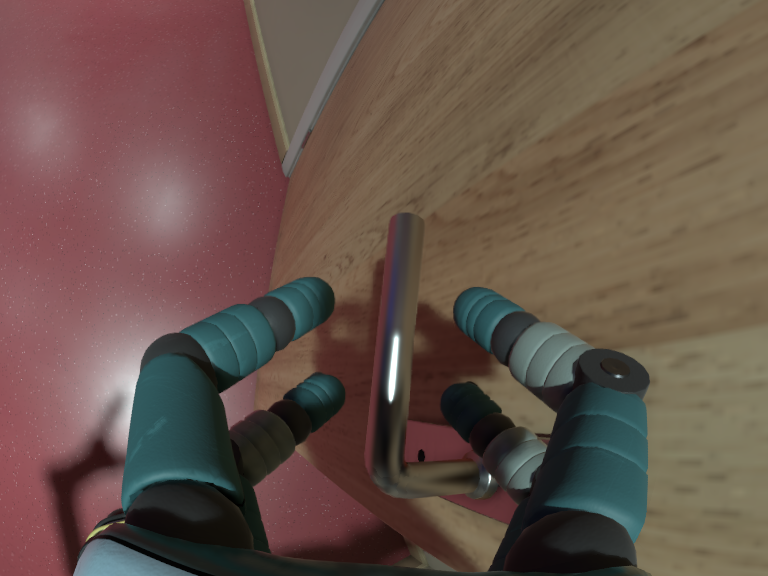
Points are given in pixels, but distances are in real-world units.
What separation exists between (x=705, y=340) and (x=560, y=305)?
0.216ft

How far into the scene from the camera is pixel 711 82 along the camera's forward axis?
8.4 centimetres

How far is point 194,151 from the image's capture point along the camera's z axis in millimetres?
1117

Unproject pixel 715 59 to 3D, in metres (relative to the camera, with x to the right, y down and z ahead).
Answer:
(0.121, -0.083, 0.080)

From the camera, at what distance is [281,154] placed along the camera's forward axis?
4.021 feet

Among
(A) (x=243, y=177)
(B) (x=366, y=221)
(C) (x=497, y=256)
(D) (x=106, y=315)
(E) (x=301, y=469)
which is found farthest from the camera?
(A) (x=243, y=177)

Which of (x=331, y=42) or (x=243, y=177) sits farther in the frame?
(x=243, y=177)

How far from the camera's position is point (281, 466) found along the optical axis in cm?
103.3

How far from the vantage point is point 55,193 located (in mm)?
870

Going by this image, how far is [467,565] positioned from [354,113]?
1.935 ft

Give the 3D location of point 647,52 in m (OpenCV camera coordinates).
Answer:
(0.112, -0.100, 0.109)

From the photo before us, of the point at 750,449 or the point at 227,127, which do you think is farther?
the point at 227,127

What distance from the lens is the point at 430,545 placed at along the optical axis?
18.4 centimetres

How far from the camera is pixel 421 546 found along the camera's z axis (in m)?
0.191

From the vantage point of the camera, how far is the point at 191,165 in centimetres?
110.4

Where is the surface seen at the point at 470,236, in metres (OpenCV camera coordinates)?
(0.051, -0.030, 0.215)

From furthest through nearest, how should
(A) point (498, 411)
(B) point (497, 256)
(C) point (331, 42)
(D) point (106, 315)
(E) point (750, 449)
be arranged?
(D) point (106, 315)
(C) point (331, 42)
(B) point (497, 256)
(A) point (498, 411)
(E) point (750, 449)

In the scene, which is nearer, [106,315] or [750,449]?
[750,449]

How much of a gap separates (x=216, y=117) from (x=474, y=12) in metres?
1.211

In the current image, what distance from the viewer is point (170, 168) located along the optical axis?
1.070 m

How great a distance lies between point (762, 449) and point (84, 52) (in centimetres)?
188.2

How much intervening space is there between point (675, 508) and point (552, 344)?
0.249 feet

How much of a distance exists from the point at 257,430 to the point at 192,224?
115.3cm
